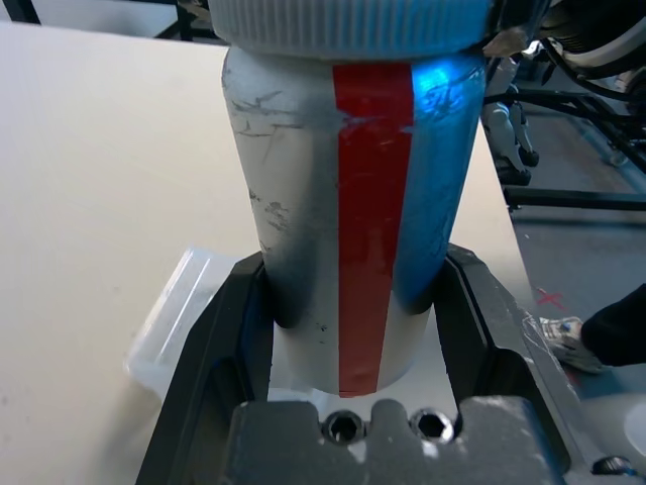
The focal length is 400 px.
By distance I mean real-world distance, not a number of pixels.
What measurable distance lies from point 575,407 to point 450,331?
0.118 feet

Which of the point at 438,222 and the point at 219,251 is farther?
the point at 219,251

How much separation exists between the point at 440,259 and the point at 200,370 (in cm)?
6.2

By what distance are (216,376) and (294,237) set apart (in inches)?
1.25

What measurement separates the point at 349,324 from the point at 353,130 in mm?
53

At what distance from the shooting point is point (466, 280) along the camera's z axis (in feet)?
0.31

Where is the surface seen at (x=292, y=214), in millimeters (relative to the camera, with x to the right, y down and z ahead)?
(-6, -6, 81)

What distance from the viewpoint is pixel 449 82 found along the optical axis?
2.55 inches

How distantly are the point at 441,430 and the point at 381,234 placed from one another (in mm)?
38

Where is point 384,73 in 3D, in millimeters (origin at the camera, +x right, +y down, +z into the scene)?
(9, -27, 62)

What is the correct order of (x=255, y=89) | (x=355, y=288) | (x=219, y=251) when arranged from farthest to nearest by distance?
(x=219, y=251)
(x=355, y=288)
(x=255, y=89)

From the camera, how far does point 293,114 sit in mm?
65

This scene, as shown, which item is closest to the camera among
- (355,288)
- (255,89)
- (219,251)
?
(255,89)

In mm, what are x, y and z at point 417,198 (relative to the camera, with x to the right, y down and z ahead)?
(18, -9, 77)

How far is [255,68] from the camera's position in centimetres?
6.6

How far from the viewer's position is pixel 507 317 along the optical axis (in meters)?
0.08

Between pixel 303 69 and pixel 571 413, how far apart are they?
71 mm

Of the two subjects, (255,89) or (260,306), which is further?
(260,306)

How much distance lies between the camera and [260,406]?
0.06 metres

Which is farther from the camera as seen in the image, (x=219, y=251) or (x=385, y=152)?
(x=219, y=251)

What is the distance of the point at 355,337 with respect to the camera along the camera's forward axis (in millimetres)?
104

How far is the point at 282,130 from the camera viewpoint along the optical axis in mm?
68

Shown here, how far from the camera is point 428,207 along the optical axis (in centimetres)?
8.0
